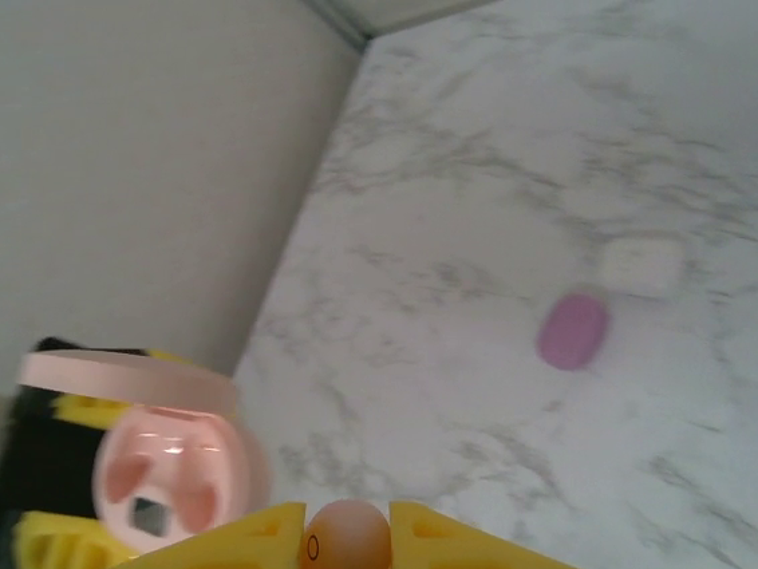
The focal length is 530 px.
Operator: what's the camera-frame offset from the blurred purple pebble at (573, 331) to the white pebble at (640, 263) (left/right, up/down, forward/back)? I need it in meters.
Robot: Right: 0.047 metres, then up: 0.051 metres, then back: 0.008 metres
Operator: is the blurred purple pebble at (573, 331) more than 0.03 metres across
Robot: Yes
